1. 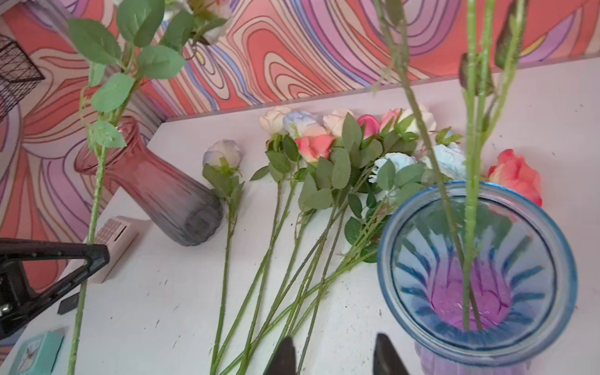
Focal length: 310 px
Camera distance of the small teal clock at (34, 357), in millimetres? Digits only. 553
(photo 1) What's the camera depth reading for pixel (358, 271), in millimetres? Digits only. 421
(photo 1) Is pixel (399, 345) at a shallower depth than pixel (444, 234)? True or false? false
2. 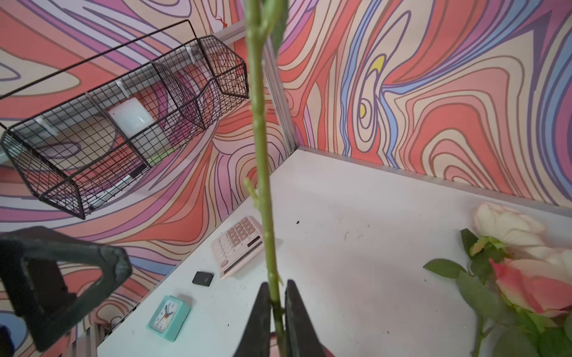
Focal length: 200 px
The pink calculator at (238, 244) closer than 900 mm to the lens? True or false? true
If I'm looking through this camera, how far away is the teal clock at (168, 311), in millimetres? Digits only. 403
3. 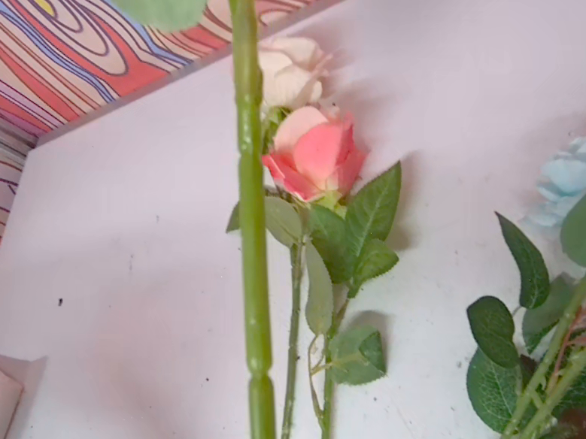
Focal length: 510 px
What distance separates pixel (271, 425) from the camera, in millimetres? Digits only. 83
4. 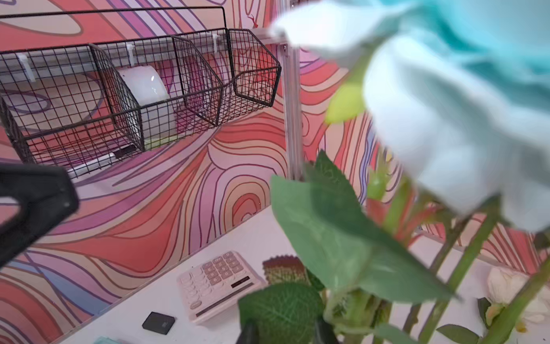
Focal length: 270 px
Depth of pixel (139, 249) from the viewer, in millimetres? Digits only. 554
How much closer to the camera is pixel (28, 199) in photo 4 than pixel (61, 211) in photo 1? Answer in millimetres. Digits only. 682
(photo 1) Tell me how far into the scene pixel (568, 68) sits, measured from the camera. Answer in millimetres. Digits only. 453
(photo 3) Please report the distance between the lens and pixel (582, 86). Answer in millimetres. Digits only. 307
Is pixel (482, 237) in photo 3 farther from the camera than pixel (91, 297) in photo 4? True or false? false
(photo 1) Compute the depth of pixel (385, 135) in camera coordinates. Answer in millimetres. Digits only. 491
